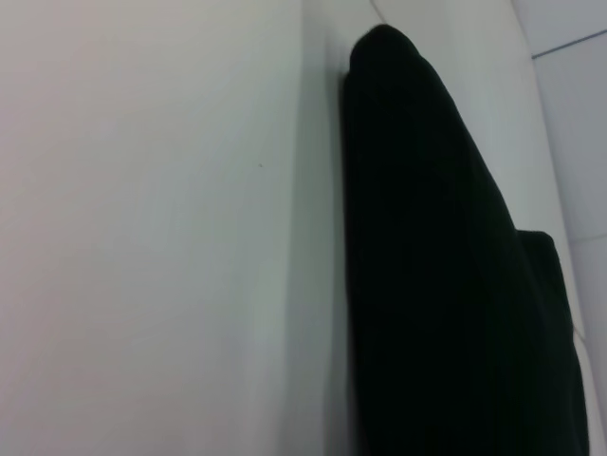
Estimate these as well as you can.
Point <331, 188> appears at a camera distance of 24.6 centimetres.
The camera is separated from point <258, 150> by 20.3 centimetres.
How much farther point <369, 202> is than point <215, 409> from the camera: 8.8 centimetres.
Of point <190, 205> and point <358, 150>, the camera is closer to point <190, 205>.
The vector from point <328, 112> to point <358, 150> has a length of 2.3 centimetres.
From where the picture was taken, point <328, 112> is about 26.3 centimetres away.
